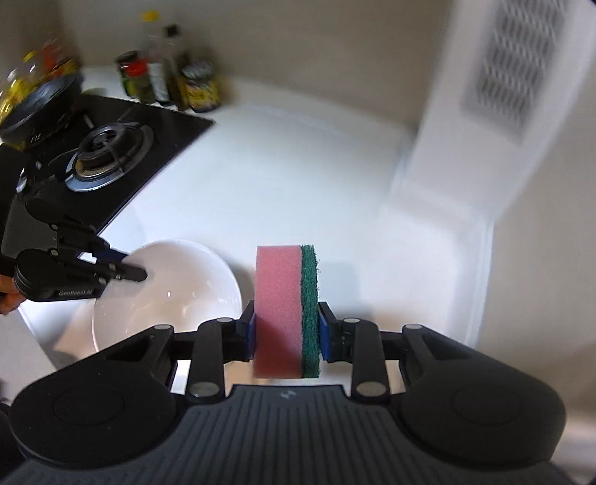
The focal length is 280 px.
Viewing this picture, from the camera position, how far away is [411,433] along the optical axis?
0.04 meters

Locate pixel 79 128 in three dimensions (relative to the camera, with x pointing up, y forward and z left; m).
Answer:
(0.280, 0.526, 0.536)

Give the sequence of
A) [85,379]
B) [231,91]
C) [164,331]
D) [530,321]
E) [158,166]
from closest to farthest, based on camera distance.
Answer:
[85,379] < [164,331] < [530,321] < [158,166] < [231,91]

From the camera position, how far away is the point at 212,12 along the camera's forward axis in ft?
1.32

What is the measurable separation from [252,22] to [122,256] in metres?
0.43

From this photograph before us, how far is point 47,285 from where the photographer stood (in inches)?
5.84

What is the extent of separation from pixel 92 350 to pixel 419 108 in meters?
0.56

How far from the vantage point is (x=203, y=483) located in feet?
0.11

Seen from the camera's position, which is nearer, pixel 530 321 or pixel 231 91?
pixel 530 321

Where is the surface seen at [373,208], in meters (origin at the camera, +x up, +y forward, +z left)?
(0.046, 0.394, -0.105)

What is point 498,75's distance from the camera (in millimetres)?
193

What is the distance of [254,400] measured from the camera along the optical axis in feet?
0.18

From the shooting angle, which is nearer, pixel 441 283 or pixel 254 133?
pixel 441 283

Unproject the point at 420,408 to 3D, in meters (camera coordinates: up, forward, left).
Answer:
(-0.034, 0.049, -0.026)

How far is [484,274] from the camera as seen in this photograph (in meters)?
0.30

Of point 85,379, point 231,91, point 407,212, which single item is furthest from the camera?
point 231,91

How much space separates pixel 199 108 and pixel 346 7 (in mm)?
336

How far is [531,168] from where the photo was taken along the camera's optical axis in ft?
0.76

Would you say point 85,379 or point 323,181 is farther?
point 323,181

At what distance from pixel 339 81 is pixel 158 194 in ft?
1.12

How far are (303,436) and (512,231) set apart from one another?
355mm

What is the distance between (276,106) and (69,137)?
1.691 feet

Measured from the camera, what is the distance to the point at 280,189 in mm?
413
